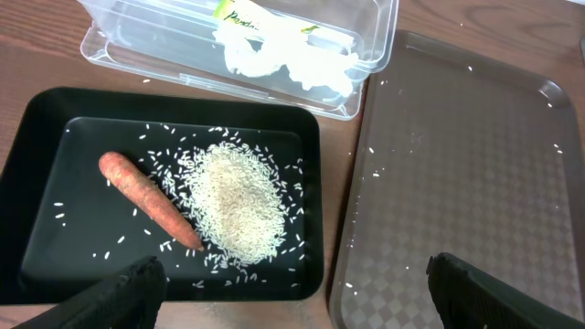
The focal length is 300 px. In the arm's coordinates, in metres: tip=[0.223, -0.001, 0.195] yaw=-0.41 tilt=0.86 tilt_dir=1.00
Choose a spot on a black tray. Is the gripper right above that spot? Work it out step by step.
Black tray: pixel (37, 228)
Going straight down, the gripper lands at: (254, 280)
Offset right in the picture ≈ -0.197 m
Offset up in the picture ≈ 0.041 m
Picture right, in the arm's axes = (cos(yaw), sin(yaw)) = (cos(-0.41), sin(-0.41)) = (0.917, -0.399)
Picture up, in the arm's axes = (-sin(yaw), cos(yaw)) = (0.399, 0.917)
Move = offset right × picture right + offset up × picture up = -0.197 × (0.917, -0.399) + 0.041 × (0.399, 0.917) = (-0.164, 0.116) m
Goal = tip + move = (0.223, -0.001) + (-0.164, 0.116) = (0.059, 0.115) m
Length of the move = √((-0.164)² + 0.116²) = 0.201 m
Lined up (within 0.02 m)? 0.201 ≥ 0.02, so no
